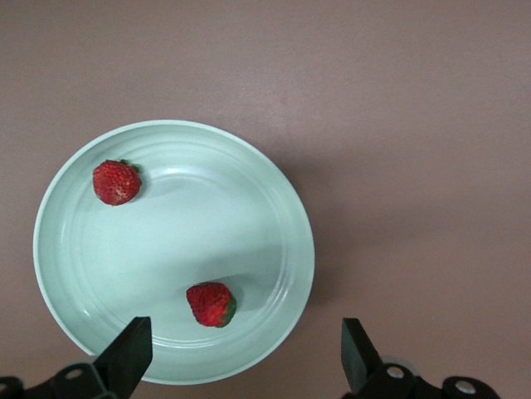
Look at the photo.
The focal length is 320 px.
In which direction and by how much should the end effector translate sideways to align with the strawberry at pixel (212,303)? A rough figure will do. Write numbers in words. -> Left by thirty millimetres.
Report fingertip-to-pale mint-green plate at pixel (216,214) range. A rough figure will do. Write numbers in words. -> Ninety-six millimetres.
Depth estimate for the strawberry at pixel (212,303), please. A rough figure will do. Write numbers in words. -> Two hundred thirty-two millimetres.
